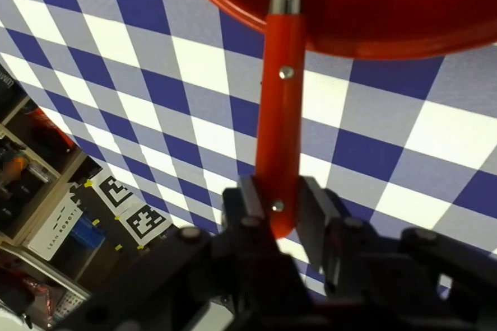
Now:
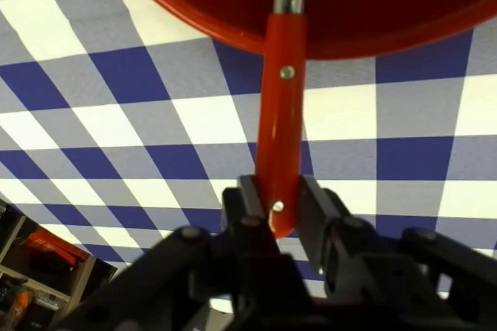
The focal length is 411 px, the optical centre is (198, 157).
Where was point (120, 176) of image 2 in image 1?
[115, 88]
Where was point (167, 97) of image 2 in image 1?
[168, 32]
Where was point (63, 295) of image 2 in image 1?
[55, 171]
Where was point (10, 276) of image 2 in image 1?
[11, 140]
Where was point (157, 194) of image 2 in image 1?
[144, 114]
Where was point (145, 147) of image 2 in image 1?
[141, 70]
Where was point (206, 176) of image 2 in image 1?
[189, 112]
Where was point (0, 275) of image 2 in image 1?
[2, 136]
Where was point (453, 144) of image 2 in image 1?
[401, 154]
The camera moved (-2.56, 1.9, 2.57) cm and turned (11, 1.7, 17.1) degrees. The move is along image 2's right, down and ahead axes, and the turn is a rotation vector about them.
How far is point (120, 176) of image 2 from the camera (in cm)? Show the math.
In image 1: (115, 88)
Lens distortion: small
Corrected for the turn = (115, 88) rotated by (-11, -1.7, -17.1) degrees = (98, 195)
Disparity in x = 98 - 120 = -22 px
Pixels from centre = 98 - 198 = -100 px
Depth = (focal length * move right - pixels from centre * move ahead) / disparity = (411 * (-2.56) - (-100) * 2.57) / (-22) = (-1052.16 - (-257)) / (-22) = -795.16 / (-22) = 36.1 cm
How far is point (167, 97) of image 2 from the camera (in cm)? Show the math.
In image 1: (168, 32)
Lens distortion: small
Corrected for the turn = (168, 32) rotated by (-11, -1.7, -17.1) degrees = (134, 128)
Disparity in x = 134 - 167 = -33 px
Pixels from centre = 134 - 198 = -64 px
Depth = (focal length * move right - pixels from centre * move ahead) / disparity = (411 * (-2.56) - (-64) * 2.57) / (-33) = (-1052.16 - (-164.48)) / (-33) = -887.68 / (-33) = 26.9 cm
